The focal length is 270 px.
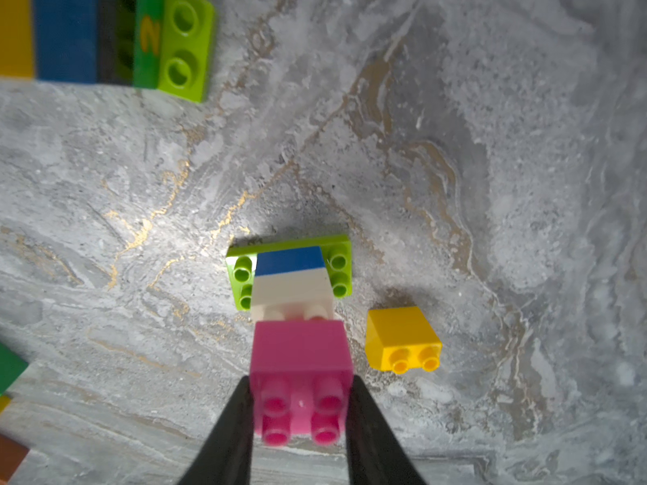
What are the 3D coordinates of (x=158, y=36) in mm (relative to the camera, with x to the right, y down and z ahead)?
(-58, -67, 89)

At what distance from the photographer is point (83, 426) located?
0.177 metres

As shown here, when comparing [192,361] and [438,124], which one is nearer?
[438,124]

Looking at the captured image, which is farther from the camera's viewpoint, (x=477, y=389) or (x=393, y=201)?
(x=477, y=389)

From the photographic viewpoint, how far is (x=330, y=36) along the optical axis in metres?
0.109

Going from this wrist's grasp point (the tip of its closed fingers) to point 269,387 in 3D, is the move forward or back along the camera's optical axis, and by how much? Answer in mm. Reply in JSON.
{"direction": "back", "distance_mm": 17}

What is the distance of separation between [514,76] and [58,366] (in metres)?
0.285

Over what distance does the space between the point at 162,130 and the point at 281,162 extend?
0.174ft

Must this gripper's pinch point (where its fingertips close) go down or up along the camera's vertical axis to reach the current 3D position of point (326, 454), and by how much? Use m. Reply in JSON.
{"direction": "down", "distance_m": 0.115}

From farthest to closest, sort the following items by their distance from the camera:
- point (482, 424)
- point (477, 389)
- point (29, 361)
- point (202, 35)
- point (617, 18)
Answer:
point (482, 424) > point (477, 389) > point (29, 361) > point (617, 18) > point (202, 35)

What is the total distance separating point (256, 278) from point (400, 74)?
102 millimetres

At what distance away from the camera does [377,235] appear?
14.9 centimetres

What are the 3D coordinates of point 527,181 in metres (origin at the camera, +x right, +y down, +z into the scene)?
(0.105, -0.030, 0.150)

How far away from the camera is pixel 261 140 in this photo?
0.120 m

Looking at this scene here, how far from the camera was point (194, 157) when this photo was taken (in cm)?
11.9

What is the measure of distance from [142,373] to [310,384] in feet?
0.472

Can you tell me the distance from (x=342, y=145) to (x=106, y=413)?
22.2 centimetres

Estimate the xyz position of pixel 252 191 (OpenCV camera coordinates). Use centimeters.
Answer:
(-3.5, -2.3, 12.9)

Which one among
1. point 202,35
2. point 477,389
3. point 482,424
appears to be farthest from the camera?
point 482,424

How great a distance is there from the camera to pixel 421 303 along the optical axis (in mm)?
175

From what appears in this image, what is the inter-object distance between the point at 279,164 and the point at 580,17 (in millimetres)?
140

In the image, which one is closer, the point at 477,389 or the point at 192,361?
the point at 192,361

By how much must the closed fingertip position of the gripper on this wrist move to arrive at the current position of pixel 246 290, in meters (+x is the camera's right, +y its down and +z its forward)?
(-0.033, -0.026, 0.042)

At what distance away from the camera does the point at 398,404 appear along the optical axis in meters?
0.214

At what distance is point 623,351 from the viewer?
0.728 feet

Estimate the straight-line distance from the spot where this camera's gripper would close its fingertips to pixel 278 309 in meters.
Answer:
0.028

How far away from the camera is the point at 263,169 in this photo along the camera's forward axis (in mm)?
126
